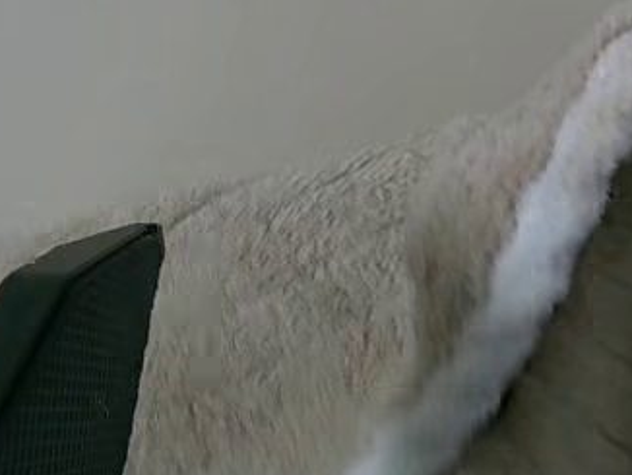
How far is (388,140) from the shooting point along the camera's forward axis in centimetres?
13.1

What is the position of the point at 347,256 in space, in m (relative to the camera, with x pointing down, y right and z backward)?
(0.003, 0.005, -0.128)

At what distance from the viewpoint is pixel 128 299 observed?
3.64 inches

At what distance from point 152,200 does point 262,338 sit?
3.9 centimetres

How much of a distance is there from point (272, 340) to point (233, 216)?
0.077ft

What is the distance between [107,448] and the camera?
8.6cm

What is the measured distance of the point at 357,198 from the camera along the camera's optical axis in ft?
0.43

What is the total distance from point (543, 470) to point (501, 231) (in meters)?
0.03

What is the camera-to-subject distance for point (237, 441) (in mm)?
123

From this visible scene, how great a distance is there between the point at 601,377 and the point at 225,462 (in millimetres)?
60

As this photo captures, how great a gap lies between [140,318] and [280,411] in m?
0.03

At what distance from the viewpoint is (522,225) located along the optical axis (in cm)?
9.1

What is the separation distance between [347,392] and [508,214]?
0.144ft

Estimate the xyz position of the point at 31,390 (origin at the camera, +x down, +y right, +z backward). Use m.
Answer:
(0.013, -0.024, -0.066)

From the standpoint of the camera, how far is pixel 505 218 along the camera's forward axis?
0.09m

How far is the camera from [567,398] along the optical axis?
0.319ft

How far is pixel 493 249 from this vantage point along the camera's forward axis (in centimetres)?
9.6

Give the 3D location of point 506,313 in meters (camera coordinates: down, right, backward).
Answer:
(0.010, 0.025, -0.100)
